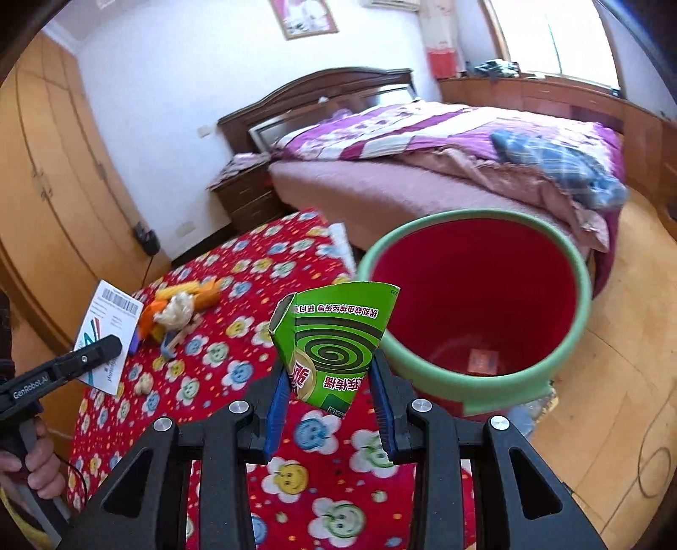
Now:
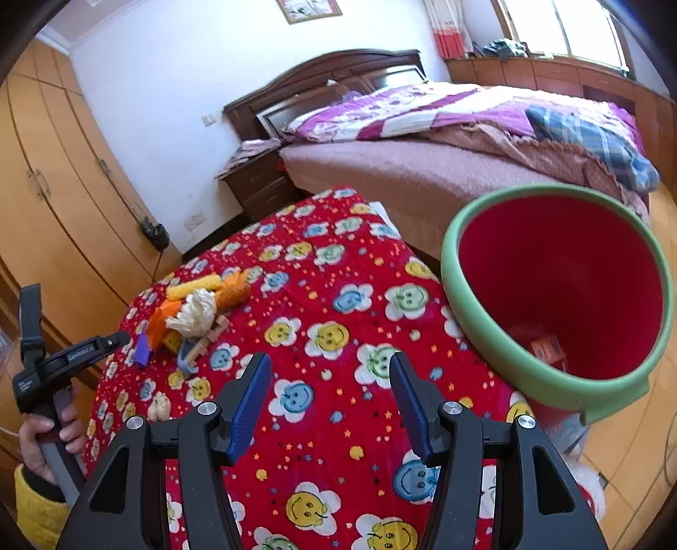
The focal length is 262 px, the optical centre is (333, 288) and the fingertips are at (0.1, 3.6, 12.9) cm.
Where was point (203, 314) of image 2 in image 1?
[183, 312]
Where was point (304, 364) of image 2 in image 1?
[250, 350]
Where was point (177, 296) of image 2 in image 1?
[164, 297]
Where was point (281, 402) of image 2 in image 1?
[231, 377]
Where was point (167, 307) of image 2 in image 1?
[155, 305]
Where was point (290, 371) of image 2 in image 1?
[240, 355]
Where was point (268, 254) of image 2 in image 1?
[238, 266]
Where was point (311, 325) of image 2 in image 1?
[259, 322]
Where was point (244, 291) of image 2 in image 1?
[216, 295]
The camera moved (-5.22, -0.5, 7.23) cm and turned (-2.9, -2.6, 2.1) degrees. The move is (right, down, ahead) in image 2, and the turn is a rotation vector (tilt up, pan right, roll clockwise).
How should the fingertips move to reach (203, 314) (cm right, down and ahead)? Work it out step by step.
Same point in image 1: (183, 312)
Lens distortion: too large to triangulate
Depth ≈ 25.7 cm
Right of the camera ≈ -13.9 cm
Down from the camera ≈ 2.7 cm
From the fingertips = (right, down, depth) − fingertips = (-13.9, 2.7, 25.7) − (0.1, 3.6, 12.9) = (-14.0, -0.9, 12.8) cm
Between the fingers? no
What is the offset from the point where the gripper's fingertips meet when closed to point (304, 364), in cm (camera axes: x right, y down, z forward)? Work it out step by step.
Same point in image 1: (250, 350)
Lens distortion: too large to triangulate
Depth ≈ 20.6 cm
Right of the camera = (x − centre x) × depth / focal length = (304 − 333) × 20.6 / 262 = -2.3 cm
Down from the camera = (y − centre y) × depth / focal length = (364 − 288) × 20.6 / 262 = 6.0 cm
From the fingertips = (right, down, depth) − fingertips = (-2.3, 6.0, 20.6) − (0.1, 3.6, 12.9) = (-2.4, 2.4, 7.7) cm
Between the fingers? no
